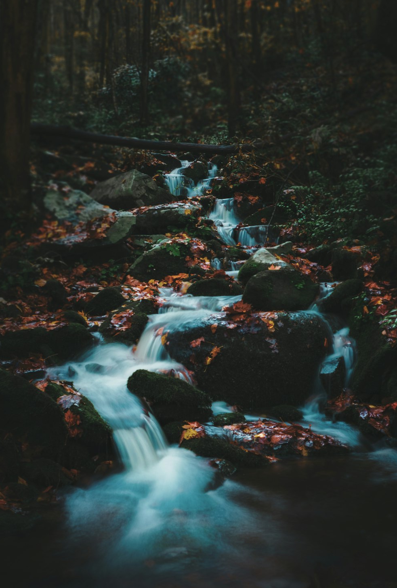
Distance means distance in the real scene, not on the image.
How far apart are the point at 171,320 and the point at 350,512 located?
3538 millimetres

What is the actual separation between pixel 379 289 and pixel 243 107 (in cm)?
336

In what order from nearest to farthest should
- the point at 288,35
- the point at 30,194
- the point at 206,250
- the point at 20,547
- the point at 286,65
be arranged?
the point at 20,547 → the point at 206,250 → the point at 30,194 → the point at 286,65 → the point at 288,35

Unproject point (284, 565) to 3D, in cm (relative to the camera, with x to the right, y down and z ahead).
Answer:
(57, 181, 295)

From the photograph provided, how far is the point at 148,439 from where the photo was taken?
4.84m

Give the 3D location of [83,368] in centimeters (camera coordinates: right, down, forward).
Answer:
(-152, 98, 584)

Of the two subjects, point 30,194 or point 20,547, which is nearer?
point 20,547

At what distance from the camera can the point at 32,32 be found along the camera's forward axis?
9.02 meters

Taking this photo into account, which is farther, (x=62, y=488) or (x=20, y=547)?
(x=62, y=488)

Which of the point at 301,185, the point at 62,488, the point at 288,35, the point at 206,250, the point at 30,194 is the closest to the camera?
the point at 62,488

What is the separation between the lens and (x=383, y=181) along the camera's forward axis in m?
7.26

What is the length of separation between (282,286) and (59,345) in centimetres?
323

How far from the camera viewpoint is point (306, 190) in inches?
214

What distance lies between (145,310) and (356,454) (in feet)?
11.6

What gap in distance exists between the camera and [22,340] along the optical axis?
5931 mm

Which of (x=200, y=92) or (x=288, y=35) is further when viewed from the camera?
(x=288, y=35)

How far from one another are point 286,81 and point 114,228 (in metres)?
6.66

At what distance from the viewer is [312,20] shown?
19320mm

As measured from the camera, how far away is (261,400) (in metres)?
5.85

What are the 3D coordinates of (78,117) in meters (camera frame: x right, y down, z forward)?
(-1.94, -2.84, 7.12)

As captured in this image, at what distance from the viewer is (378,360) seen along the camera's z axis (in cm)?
534

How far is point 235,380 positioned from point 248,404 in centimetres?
36

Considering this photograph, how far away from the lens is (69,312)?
646cm
